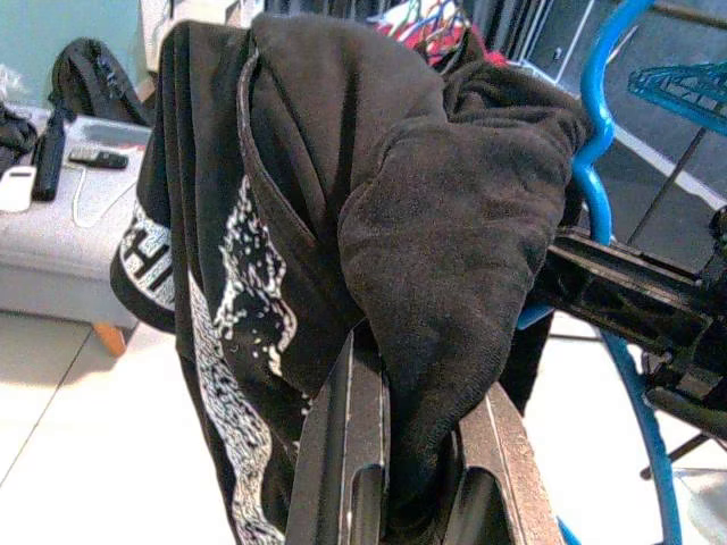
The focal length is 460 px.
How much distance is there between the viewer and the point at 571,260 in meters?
0.138

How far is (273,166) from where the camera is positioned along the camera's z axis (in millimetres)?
136

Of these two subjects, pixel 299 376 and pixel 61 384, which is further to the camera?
pixel 61 384

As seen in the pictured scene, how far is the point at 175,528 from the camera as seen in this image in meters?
0.784

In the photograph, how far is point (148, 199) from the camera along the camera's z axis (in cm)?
28.7

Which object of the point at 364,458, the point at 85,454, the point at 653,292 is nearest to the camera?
the point at 364,458

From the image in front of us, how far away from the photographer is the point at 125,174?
937 millimetres

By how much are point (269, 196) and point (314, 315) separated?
0.117ft

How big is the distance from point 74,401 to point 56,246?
336 mm

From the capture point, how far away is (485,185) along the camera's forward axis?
0.100 m

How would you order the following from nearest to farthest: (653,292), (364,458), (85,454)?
(364,458), (653,292), (85,454)

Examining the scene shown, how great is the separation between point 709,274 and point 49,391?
3.613ft

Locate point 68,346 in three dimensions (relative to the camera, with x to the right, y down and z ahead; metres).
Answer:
(-0.652, 0.168, 1.001)

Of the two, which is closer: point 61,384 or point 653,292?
point 653,292

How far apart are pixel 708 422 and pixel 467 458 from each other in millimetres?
101

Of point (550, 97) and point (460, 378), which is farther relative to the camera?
point (550, 97)

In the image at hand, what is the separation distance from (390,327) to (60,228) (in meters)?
0.882

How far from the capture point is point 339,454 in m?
0.066

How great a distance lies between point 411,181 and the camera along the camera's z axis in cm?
9.9

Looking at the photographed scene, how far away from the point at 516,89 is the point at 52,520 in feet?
3.139

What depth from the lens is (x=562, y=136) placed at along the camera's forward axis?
0.426ft

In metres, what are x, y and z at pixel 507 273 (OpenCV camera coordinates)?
(0.025, 0.001, 0.084)

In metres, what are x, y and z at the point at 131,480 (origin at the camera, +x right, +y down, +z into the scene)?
(-0.425, 0.379, 0.825)
